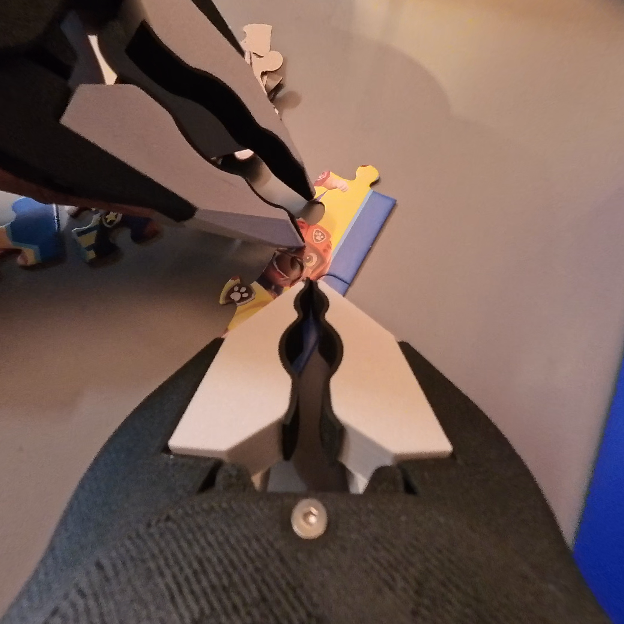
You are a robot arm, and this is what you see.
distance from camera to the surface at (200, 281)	0.162 m
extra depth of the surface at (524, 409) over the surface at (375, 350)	0.045 m
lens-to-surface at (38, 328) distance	0.159 m
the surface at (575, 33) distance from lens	0.192 m
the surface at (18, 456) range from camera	0.143 m
